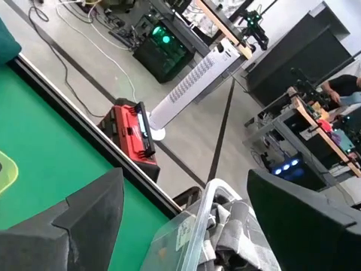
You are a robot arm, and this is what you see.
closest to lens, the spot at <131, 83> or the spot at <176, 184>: the spot at <176, 184>
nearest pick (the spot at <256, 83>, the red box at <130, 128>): the red box at <130, 128>
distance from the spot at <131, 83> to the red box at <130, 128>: 4.3ft
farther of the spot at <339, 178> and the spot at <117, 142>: the spot at <339, 178>
